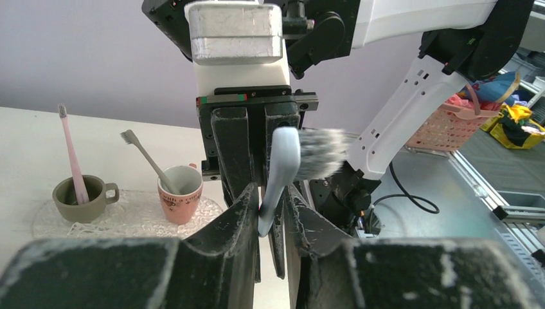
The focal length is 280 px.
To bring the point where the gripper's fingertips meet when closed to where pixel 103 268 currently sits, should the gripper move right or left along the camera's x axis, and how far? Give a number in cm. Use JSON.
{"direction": "left", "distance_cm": 1.8}

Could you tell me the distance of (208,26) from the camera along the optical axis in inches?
4.71

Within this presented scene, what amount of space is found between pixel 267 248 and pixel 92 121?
1.592ft

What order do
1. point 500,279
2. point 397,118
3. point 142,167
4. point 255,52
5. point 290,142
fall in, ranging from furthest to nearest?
point 142,167 > point 397,118 > point 255,52 > point 290,142 > point 500,279

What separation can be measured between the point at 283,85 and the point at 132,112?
25.17 inches

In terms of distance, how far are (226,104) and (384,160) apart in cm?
34.0

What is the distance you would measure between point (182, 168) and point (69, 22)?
400 mm

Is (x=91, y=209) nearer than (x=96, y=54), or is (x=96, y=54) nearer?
(x=91, y=209)

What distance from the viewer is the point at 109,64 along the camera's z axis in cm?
61.4

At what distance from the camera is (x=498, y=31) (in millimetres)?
309

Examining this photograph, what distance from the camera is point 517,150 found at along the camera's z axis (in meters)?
2.992

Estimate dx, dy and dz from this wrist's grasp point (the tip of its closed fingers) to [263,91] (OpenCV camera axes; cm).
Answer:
(-0.5, -5.8, 2.5)

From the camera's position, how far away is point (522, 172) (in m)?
2.637

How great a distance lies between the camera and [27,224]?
0.416 meters

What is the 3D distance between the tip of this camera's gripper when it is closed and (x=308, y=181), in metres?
0.488

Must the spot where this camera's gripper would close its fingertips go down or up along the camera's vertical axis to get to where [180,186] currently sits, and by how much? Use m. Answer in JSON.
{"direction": "down", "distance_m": 0.034}

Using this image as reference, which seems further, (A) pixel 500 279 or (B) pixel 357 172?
(B) pixel 357 172

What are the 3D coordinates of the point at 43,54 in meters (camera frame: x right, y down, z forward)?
(-0.490, -0.214, 0.582)

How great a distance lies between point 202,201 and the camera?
52.1cm

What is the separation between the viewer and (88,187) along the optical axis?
44.1cm

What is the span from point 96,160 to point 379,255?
0.621m

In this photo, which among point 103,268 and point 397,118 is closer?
point 103,268

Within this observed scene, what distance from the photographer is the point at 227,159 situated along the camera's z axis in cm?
17.4

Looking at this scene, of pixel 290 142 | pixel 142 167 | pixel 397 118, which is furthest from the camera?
pixel 142 167

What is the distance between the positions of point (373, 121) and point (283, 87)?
308mm

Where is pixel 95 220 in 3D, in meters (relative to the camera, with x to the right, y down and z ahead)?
(-0.290, 0.106, 0.445)

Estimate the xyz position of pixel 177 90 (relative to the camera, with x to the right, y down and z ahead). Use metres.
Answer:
(-0.237, -0.159, 0.677)
